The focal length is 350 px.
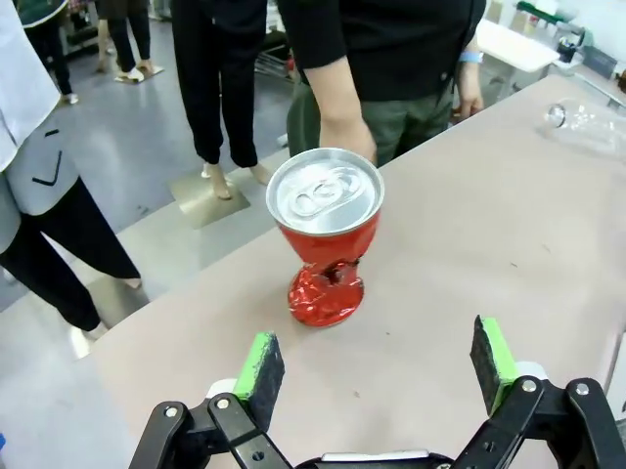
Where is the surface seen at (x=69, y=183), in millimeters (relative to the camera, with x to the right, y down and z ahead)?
(-600, -140, 720)

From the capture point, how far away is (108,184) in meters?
1.603

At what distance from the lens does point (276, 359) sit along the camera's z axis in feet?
0.419

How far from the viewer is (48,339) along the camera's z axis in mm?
1029

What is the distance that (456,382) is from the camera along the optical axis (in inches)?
8.61

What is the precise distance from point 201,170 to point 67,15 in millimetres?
1848

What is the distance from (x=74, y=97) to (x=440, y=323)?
306.7 centimetres

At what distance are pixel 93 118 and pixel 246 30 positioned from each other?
171.6 cm

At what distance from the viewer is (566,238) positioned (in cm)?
32.4

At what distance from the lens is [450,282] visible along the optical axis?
0.276 metres

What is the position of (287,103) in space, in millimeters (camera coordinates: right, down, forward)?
(-172, -872, 2137)

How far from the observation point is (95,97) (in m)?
2.279

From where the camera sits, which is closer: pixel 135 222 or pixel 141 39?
pixel 135 222

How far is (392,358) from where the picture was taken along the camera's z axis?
230 millimetres

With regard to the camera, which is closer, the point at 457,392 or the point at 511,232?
the point at 457,392

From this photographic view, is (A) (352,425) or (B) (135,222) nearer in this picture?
(A) (352,425)

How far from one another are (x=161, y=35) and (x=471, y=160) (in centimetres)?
404.5

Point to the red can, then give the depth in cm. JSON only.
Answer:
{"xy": [325, 235], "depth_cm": 14.4}
